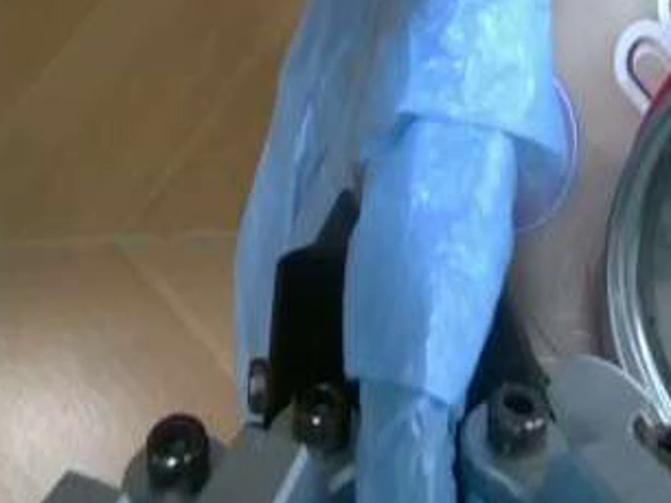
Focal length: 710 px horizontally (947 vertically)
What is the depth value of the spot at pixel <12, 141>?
64.5 centimeters, roughly.
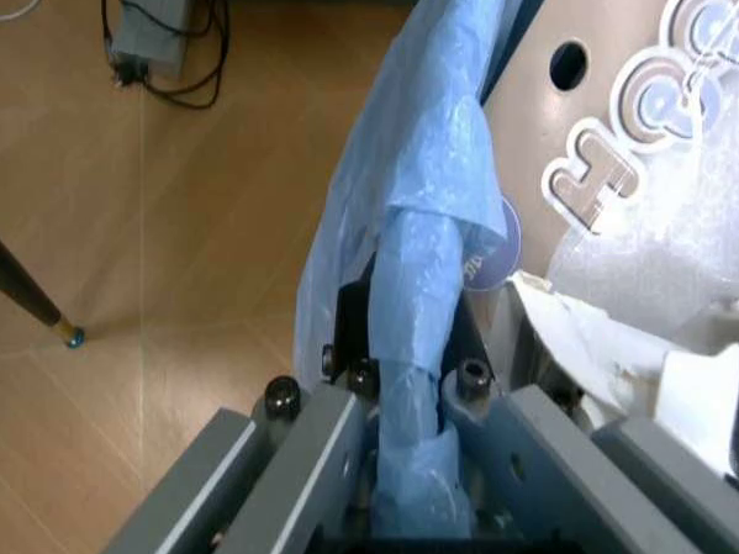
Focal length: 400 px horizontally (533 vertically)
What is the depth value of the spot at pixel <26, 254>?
74.7 centimeters, roughly.
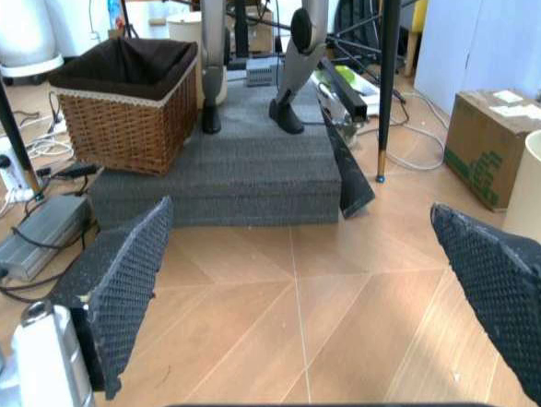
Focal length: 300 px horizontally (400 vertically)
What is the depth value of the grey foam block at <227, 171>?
92.7 centimeters, roughly.
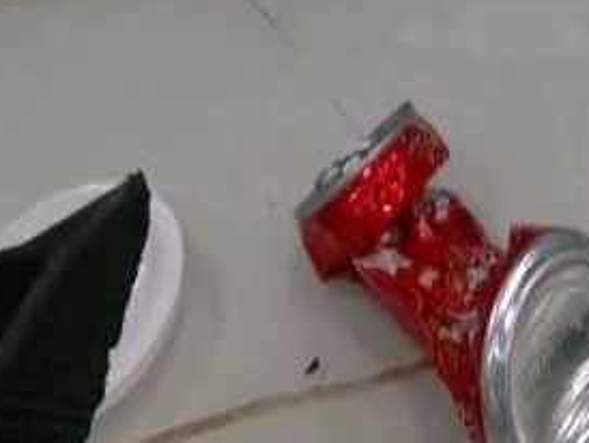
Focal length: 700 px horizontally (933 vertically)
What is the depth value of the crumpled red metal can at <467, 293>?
21.4 centimeters, roughly.
